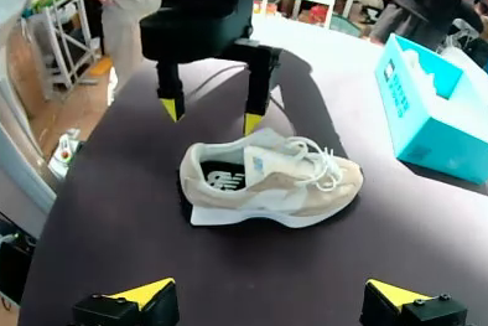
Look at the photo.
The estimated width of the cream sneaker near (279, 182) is 12.9 cm.
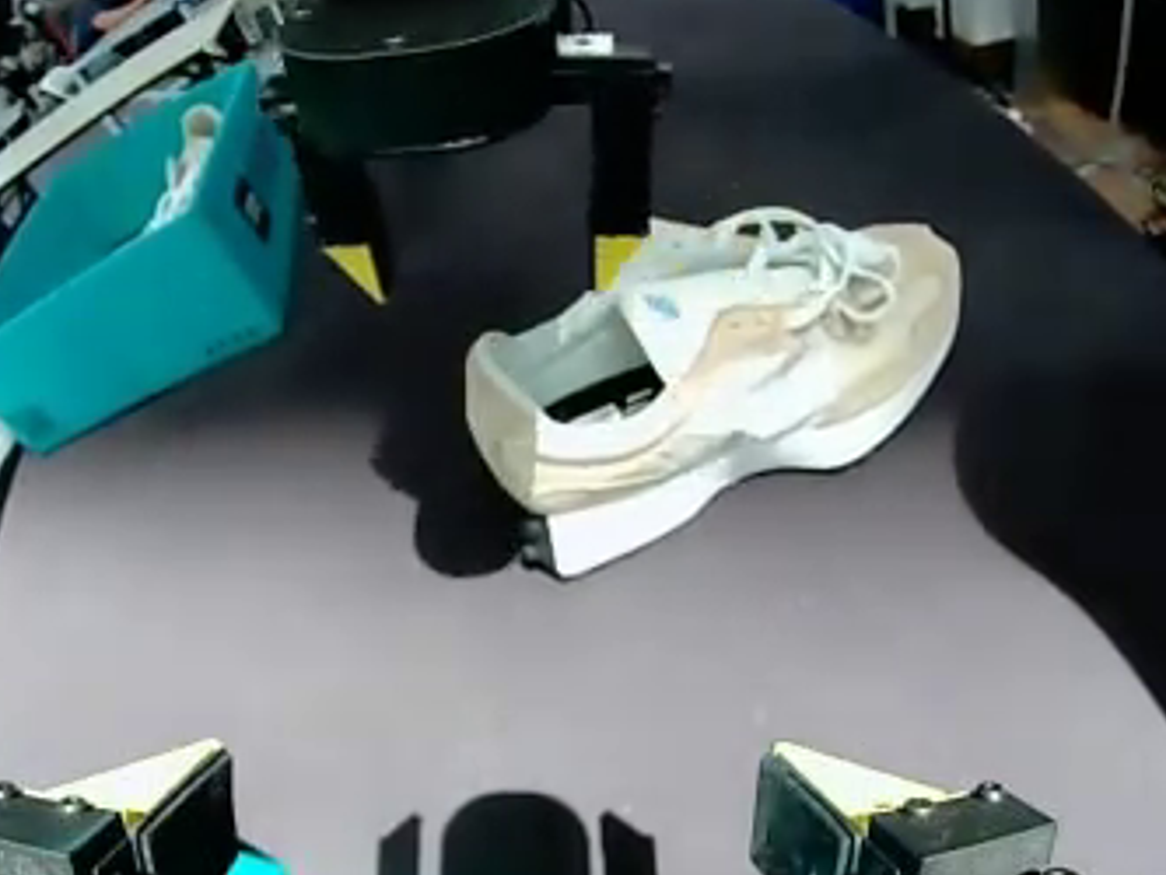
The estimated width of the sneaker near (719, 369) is 13.7 cm.
